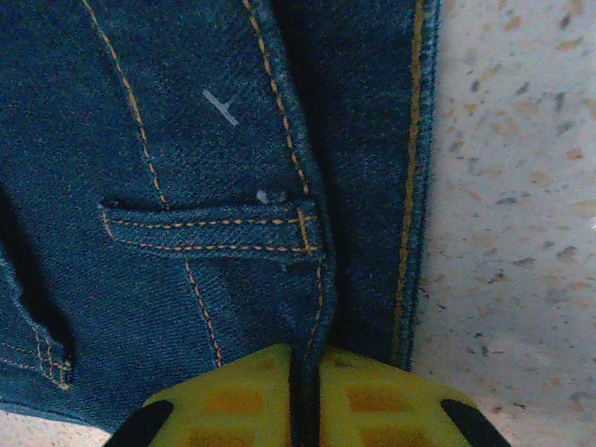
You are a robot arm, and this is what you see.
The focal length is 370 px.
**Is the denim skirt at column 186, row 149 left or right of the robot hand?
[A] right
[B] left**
[B]

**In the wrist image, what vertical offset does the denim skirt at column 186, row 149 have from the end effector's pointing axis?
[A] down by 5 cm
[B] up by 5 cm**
[B]

